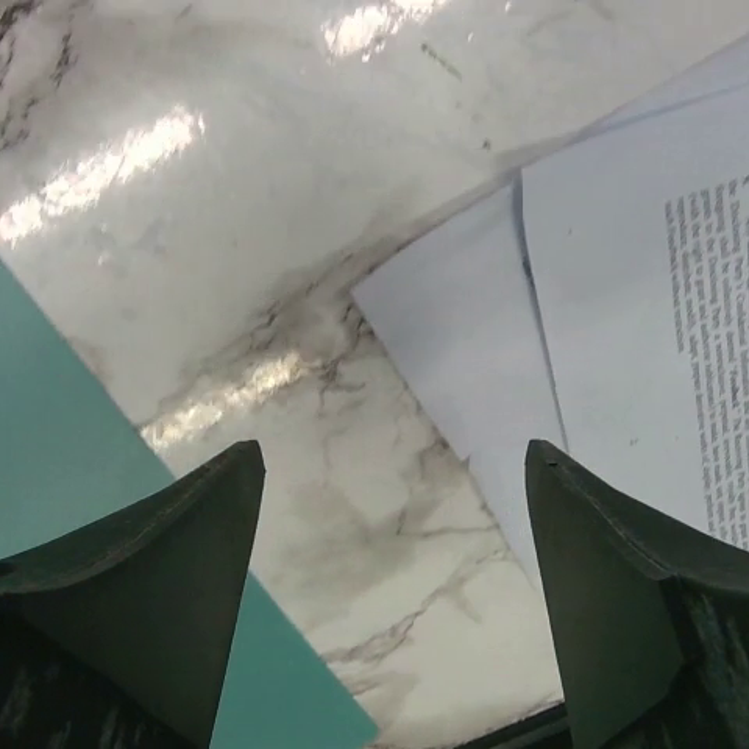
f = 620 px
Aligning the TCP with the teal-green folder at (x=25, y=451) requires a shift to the left.
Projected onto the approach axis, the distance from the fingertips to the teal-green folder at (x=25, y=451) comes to 2.6 centimeters.
